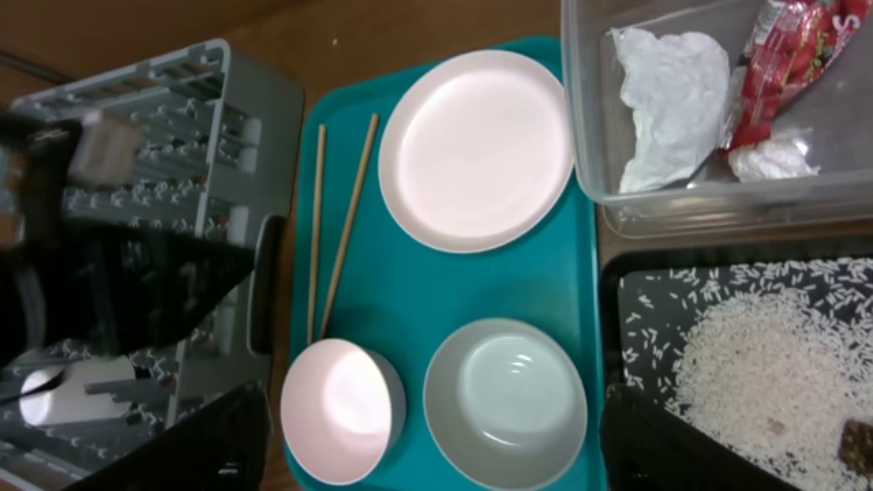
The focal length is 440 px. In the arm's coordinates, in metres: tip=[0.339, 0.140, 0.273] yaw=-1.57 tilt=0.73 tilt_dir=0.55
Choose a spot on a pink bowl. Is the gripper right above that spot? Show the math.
Pink bowl: at (344, 397)
Going straight down, the gripper lands at: (586, 345)
Gap right in the picture ≈ -0.224 m
Gap up in the picture ≈ -0.055 m
Picture right, in the arm's axes = (cos(yaw), sin(yaw)) = (cos(-1.57), sin(-1.57)) = (0.001, -1.000)
Picture up, in the arm's axes = (-sin(yaw), cos(yaw)) = (1.000, 0.001)
Move = gap right × picture right + gap up × picture up = -0.224 × (0.001, -1.000) + (-0.055) × (1.000, 0.001) = (-0.055, 0.224) m
Target = tip + move = (0.339, 0.140) + (-0.055, 0.224) = (0.284, 0.364) m
Distance to move = √((-0.055)² + 0.224²) = 0.231 m
Lined up (within 0.02 m)? 0.231 ≥ 0.02, so no
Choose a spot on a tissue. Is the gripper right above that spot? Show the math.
Tissue: at (677, 68)
Going straight down, the gripper lands at: (586, 345)
Gap right in the picture ≈ 0.076 m
Gap up in the picture ≈ 0.196 m
Picture right, in the arm's axes = (cos(yaw), sin(yaw)) = (cos(-1.57), sin(-1.57)) = (0.001, -1.000)
Picture up, in the arm's axes = (-sin(yaw), cos(yaw)) = (1.000, 0.001)
Move = gap right × picture right + gap up × picture up = 0.076 × (0.001, -1.000) + 0.196 × (1.000, 0.001) = (0.196, -0.076) m
Target = tip + move = (0.339, 0.140) + (0.196, -0.076) = (0.535, 0.064) m
Distance to move = √(0.196² + (-0.076)²) = 0.210 m
Lined up (within 0.02 m)? 0.210 ≥ 0.02, so no
